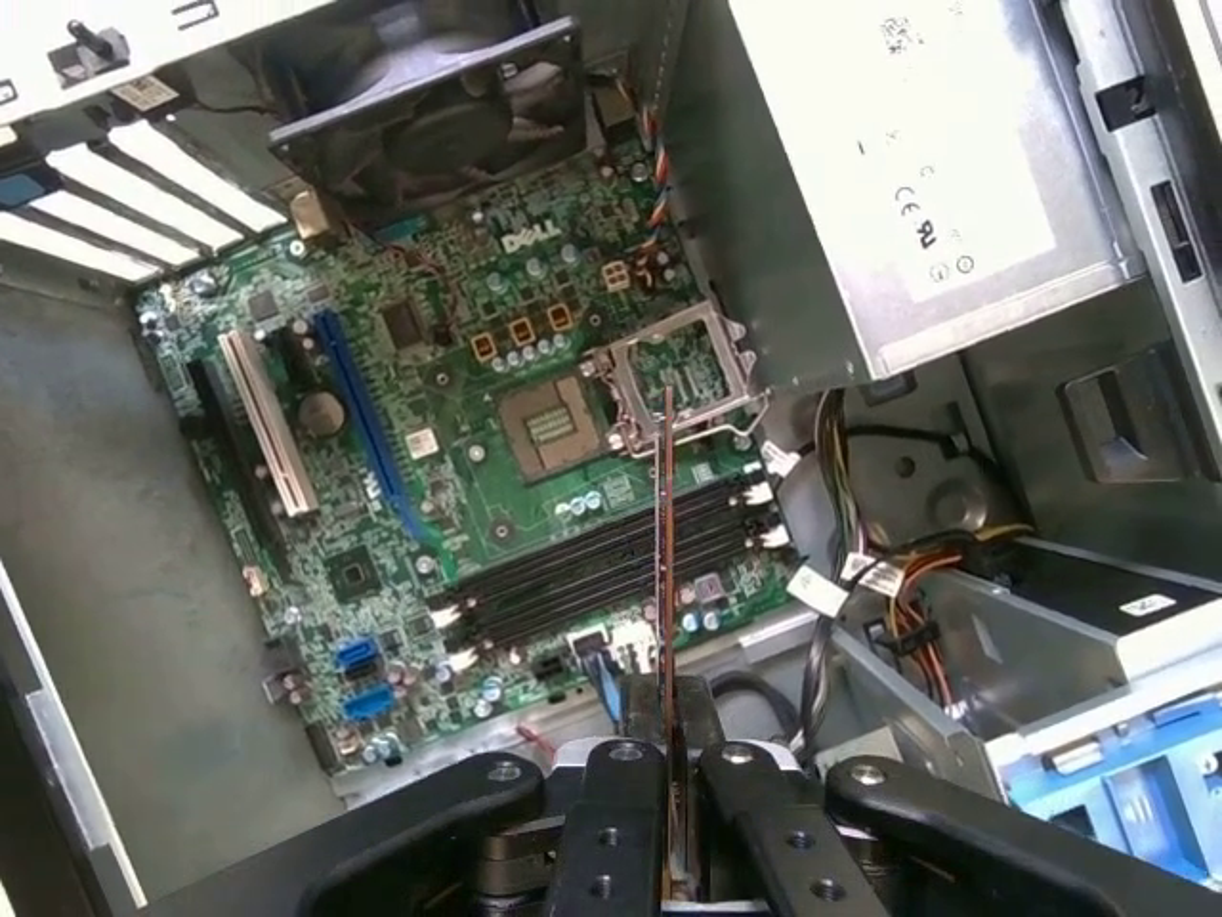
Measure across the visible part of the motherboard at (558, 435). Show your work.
Physical size ~ 24.8 cm
Edges: (233, 547), (748, 371)
Size in the image = sqrt((748 - 233)**2 + (547 - 371)**2) = 544 px
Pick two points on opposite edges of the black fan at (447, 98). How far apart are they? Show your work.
Physical size ~ 9.2 cm
Edges: (272, 138), (581, 68)
Size in the image = sqrt((581 - 272)**2 + (138 - 68)**2) = 317 px
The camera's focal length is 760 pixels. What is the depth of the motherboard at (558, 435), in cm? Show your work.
Depth = focal length * physical size / size in the image = 760 * 24.8 / 544 = 34.6 cm
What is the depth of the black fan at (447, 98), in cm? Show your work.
Depth = focal length * physical size / size in the image = 760 * 9.2 / 317 = 22.1 cm
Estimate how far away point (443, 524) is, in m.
0.348
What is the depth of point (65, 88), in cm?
18.6
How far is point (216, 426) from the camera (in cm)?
34.1
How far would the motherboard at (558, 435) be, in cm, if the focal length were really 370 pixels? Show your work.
Depth = focal length * physical size / size in the image = 370 * 24.8 / 544 = 16.9 cm
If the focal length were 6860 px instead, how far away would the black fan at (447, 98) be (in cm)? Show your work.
Depth = focal length * physical size / size in the image = 6860 * 9.2 / 317 = 199.1 cm
